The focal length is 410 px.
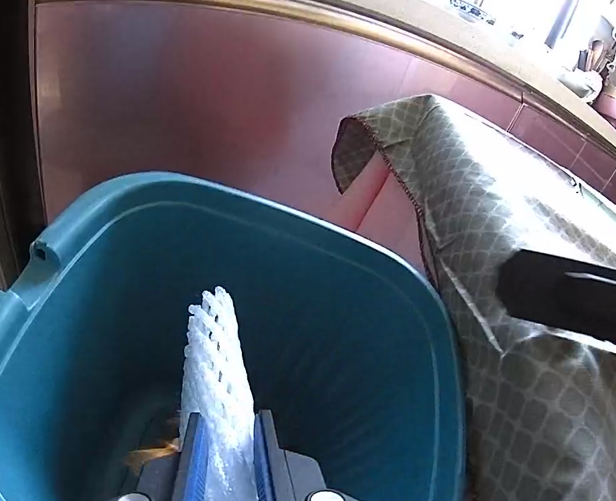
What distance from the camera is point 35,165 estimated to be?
384 millimetres

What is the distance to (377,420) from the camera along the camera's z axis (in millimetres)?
219

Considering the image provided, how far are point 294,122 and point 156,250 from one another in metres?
0.327

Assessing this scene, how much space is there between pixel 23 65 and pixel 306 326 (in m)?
0.365

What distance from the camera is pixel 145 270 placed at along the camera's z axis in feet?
0.727

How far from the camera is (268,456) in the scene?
0.297 feet

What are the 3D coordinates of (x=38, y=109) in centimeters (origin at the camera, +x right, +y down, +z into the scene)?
(-26.1, -15.8, 33.7)

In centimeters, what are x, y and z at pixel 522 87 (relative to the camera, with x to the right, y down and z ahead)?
(38.1, -29.3, 60.7)

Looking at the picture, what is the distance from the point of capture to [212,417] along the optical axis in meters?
0.110

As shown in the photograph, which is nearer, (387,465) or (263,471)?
(263,471)

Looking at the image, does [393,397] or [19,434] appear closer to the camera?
[19,434]

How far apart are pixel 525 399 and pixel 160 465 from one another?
5.01 inches

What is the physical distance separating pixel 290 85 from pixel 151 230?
31.1 centimetres

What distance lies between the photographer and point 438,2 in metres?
0.666

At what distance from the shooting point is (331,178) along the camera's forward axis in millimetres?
589

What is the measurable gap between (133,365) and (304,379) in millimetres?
123

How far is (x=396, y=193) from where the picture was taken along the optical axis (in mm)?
356

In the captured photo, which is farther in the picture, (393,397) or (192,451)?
(393,397)

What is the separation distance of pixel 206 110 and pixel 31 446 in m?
0.383

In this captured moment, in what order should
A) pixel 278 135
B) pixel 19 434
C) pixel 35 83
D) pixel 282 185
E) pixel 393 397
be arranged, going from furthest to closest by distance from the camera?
pixel 282 185 > pixel 278 135 > pixel 35 83 > pixel 393 397 > pixel 19 434

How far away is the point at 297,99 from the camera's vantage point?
471mm

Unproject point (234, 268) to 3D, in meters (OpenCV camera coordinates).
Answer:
(-0.041, 0.010, 0.231)

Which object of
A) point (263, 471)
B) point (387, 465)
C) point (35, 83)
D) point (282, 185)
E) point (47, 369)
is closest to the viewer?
point (263, 471)
